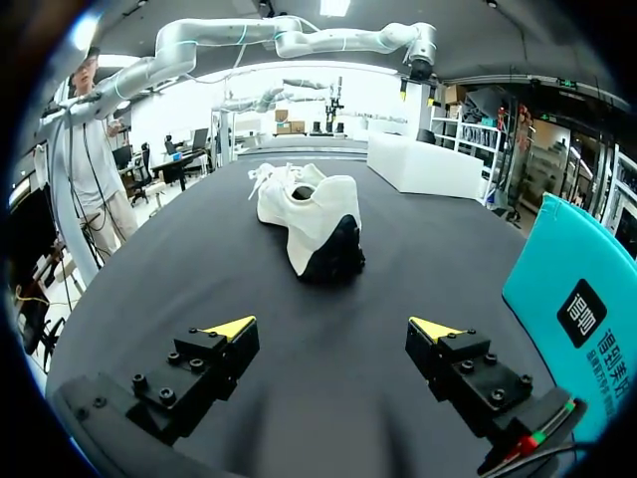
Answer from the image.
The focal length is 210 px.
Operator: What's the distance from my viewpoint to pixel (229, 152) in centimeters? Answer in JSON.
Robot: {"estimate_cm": 193.6}
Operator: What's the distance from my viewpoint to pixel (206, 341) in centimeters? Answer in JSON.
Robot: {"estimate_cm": 6.8}
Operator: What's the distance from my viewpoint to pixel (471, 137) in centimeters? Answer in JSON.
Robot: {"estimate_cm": 278.6}
